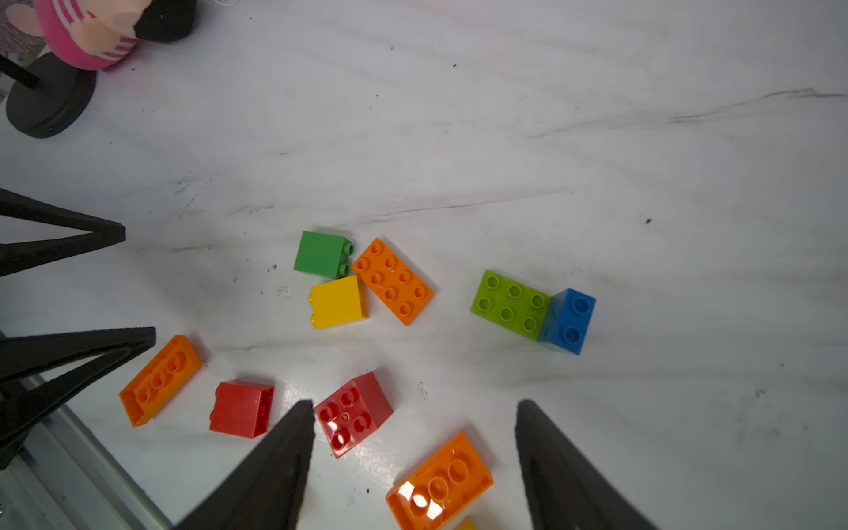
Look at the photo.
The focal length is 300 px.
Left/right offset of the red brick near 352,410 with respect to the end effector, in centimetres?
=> left: 4.0
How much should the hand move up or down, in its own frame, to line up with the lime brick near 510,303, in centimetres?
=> down: 3.5
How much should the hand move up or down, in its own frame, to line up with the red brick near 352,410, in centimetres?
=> down: 7.7
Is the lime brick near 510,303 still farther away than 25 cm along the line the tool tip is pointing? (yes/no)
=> no
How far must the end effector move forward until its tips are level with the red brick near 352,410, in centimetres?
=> 6.2
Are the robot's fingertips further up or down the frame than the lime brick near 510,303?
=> down
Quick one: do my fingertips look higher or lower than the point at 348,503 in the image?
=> higher
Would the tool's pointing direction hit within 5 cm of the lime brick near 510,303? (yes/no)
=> no
